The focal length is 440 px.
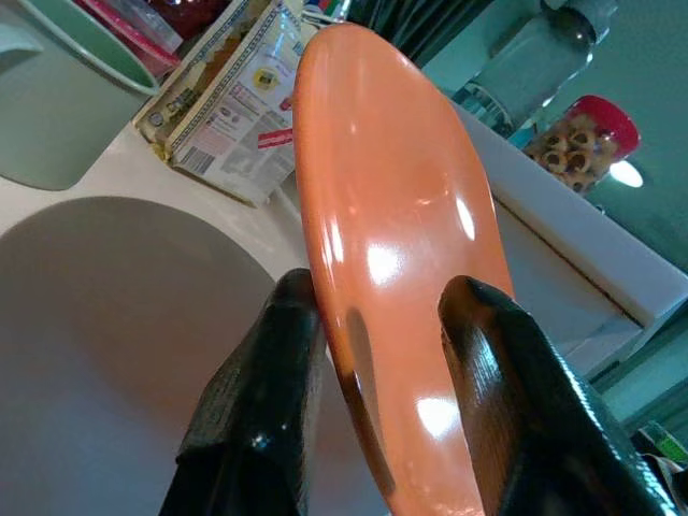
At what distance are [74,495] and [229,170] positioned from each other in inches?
14.02

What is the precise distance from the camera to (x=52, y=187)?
0.233 meters

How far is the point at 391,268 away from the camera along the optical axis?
0.150 metres

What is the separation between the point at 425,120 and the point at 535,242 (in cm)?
23.8

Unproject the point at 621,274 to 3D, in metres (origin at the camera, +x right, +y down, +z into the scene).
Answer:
(0.206, 0.012, 0.328)

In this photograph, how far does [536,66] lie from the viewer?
0.577 meters

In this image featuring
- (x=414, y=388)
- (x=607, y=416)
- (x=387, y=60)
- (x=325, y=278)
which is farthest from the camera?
(x=387, y=60)

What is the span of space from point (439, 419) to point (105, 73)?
21.1 cm

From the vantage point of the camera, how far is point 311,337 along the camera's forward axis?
7.5 cm

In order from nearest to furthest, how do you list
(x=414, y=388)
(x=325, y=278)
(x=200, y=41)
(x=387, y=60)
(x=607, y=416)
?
(x=607, y=416) < (x=325, y=278) < (x=414, y=388) < (x=387, y=60) < (x=200, y=41)

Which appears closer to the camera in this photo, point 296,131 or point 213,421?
point 213,421

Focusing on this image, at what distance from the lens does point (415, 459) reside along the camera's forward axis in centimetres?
12.0

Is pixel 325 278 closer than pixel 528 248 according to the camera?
Yes

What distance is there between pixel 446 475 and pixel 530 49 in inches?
23.99

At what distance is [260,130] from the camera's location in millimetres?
437

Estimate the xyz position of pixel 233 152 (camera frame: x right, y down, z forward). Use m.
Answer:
(-0.114, -0.106, 0.437)

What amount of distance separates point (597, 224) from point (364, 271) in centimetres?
28.9

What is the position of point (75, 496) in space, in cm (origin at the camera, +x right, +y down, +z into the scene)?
(-8.4, 7.3, 13.4)

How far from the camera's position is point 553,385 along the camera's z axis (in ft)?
0.209

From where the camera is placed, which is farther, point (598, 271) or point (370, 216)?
point (598, 271)

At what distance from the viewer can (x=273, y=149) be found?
46.3 centimetres

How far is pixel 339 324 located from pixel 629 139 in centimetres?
56.6

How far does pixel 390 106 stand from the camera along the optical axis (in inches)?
6.66
